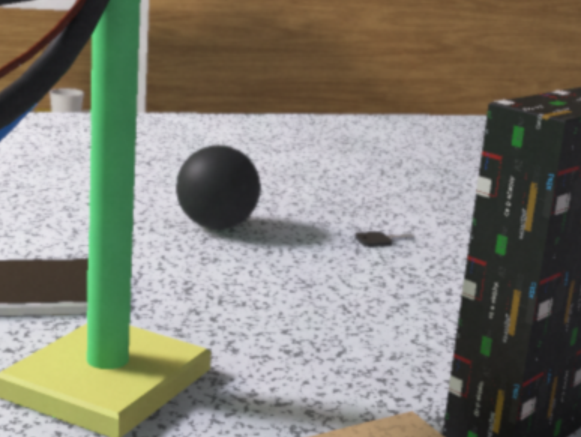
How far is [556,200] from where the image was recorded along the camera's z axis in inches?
16.48

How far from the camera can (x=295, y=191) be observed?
2.873ft

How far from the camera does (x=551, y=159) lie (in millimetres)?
413

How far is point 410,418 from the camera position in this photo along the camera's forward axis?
46.3 cm

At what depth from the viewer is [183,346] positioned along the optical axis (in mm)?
539

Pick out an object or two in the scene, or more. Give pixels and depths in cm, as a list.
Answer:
- key (380, 239): 76.1 cm
